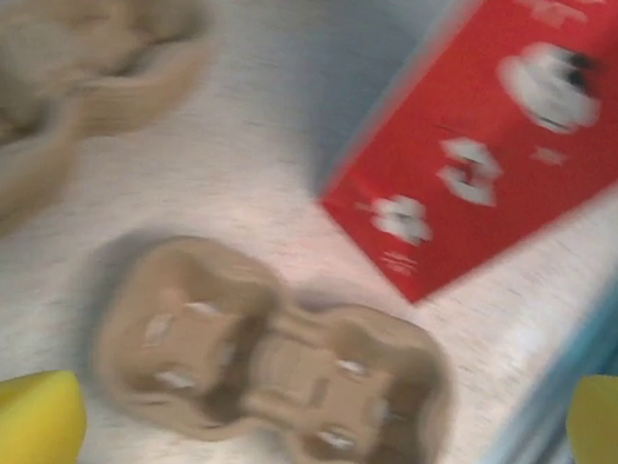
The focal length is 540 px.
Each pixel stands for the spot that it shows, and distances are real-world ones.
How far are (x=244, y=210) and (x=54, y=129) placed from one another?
0.148 meters

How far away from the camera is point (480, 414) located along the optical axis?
38.5 cm

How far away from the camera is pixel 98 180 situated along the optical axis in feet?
1.184

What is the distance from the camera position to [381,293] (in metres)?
0.395

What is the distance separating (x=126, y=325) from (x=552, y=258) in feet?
1.138

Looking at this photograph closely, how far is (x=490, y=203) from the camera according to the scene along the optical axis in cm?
28.8

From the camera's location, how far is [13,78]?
0.277 m

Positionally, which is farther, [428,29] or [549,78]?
[428,29]

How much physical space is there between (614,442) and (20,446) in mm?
87

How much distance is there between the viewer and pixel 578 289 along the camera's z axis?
0.452m

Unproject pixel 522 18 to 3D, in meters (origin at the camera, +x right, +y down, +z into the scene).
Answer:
(0.088, -0.088, 0.214)

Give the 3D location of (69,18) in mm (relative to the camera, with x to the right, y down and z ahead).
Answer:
(-148, -132, 326)

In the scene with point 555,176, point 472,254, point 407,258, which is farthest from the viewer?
point 407,258

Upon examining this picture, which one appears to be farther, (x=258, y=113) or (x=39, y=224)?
(x=258, y=113)

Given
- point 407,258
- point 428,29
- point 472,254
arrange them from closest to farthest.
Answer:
1. point 472,254
2. point 407,258
3. point 428,29

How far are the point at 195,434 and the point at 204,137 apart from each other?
20.8 centimetres

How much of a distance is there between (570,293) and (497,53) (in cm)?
28.8

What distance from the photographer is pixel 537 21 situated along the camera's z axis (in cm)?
21.0

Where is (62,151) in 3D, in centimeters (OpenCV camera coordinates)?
(-12.8, -4.2, 27.9)

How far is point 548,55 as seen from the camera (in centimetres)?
21.7

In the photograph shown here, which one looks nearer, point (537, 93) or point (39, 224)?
point (537, 93)

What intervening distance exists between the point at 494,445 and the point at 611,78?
0.895 feet

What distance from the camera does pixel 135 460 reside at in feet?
1.023
